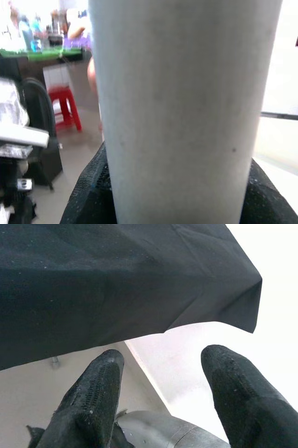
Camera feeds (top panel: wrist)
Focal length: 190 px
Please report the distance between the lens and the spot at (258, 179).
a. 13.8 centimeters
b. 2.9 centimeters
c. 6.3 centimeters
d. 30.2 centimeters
c.
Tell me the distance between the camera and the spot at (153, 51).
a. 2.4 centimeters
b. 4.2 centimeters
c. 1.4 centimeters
b.
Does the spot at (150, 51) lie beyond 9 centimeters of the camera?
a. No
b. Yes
a.
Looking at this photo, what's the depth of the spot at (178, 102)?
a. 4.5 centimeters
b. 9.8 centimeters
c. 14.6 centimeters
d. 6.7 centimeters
a.
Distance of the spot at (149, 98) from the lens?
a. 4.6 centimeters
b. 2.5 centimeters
a.
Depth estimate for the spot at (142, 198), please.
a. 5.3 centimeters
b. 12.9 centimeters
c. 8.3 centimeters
a.
